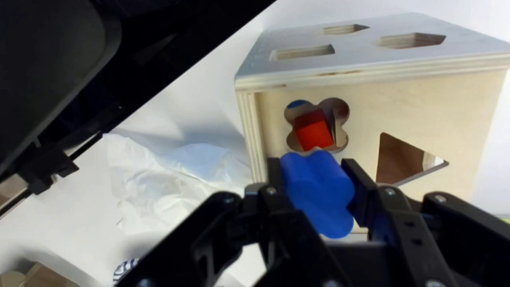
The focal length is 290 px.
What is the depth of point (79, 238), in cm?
47.3
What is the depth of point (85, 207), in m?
0.434
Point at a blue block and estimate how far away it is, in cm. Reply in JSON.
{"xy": [319, 186], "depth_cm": 14.3}
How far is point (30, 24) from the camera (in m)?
0.149
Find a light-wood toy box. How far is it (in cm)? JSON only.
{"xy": [413, 69], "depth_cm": 14.8}
